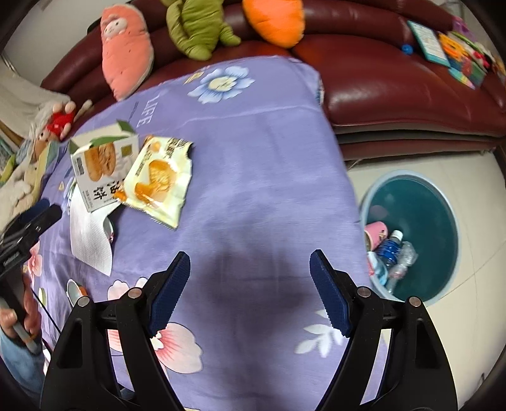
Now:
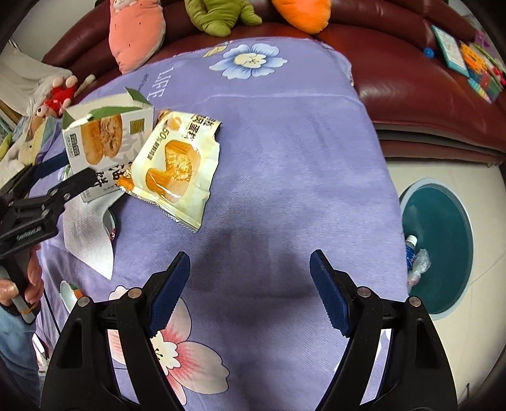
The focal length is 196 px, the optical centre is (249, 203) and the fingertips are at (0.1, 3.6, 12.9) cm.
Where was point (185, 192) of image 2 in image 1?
[164, 199]
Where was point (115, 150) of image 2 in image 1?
[111, 169]
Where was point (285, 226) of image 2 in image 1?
[243, 221]
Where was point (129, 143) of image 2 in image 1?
[122, 164]
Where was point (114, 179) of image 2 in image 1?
[111, 193]
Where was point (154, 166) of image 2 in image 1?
[140, 181]
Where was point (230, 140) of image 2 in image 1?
[200, 156]
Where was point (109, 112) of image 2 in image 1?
[105, 140]
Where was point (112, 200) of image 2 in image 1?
[110, 209]
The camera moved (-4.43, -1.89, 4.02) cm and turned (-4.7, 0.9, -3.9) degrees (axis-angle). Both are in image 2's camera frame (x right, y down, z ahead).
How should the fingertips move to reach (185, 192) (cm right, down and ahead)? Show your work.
Match in image 1: (164, 199)
Lens distortion: too large to triangulate
Estimated depth ≈ 18.2 cm
Right of the camera ≈ -6.2 cm
Down from the camera ≈ -1.1 cm
Offset = (right, down, depth) - fingertips = (-6.2, -1.1, 18.2) - (0.1, 3.6, 12.9) = (-6.3, -4.7, 5.3) cm
Between the fingers? no
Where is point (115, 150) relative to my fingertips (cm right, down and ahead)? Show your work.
Match in image 1: (111, 169)
Lens distortion: too large to triangulate
Estimated depth ≈ 15.6 cm
Right of the camera ≈ -13.3 cm
Down from the camera ≈ -5.4 cm
Offset = (right, down, depth) - fingertips = (-13.3, -5.4, 15.6) - (0.1, 3.6, 12.9) = (-13.4, -9.0, 2.7) cm
Between the fingers? no
